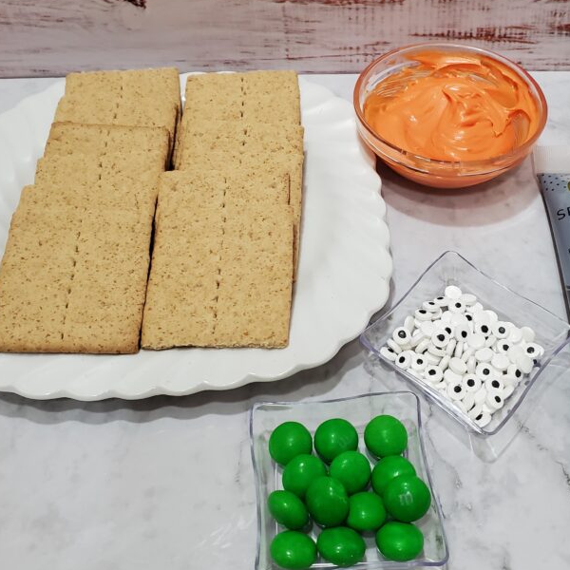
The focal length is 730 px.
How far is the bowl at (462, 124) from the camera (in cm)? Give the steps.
Opposite edges: (355, 115), (547, 115)
True size ~ 9.5 cm
Apparent size = 547 - 355 = 192 px
Depth = focal length * true size / apparent size = 730 * 9.5 / 192 = 36.1 cm
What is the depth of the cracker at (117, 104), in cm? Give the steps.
Opposite edges: (64, 85), (180, 112)
True size ~ 5.9 cm
Apparent size = sqrt((180 - 64)**2 + (112 - 85)**2) = 119 px
Depth = focal length * true size / apparent size = 730 * 5.9 / 119 = 36.2 cm
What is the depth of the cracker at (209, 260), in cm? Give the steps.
Opposite edges: (218, 174), (218, 348)
True size ~ 7.2 cm
Apparent size = 348 - 174 = 174 px
Depth = focal length * true size / apparent size = 730 * 7.2 / 174 = 30.2 cm
